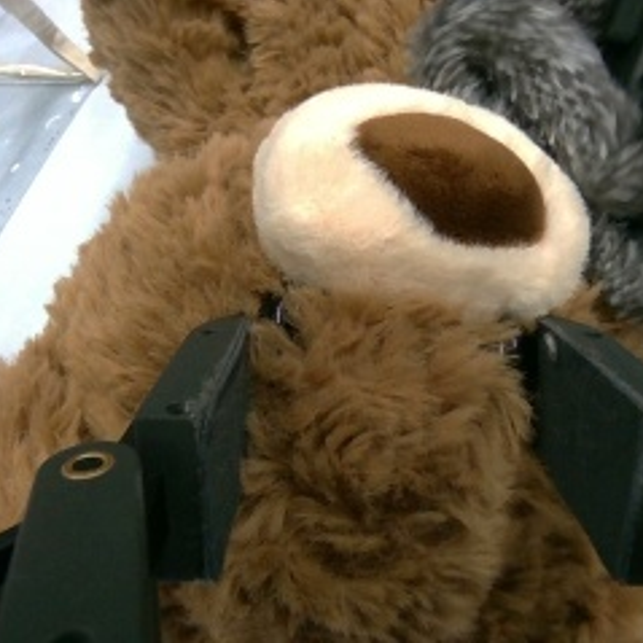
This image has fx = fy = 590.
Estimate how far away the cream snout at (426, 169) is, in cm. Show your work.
Real size ≈ 3.0 cm
Endpoints: (405, 294), (440, 95)
Size in pixels = √((440 − 405)² + (294 − 95)²) = 202 px
Depth = focal length × real size ÷ size in pixels = 590 × 3.0 ÷ 202 = 8.8 cm
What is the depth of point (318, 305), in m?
0.087
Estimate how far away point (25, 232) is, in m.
0.253
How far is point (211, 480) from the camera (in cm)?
6.7
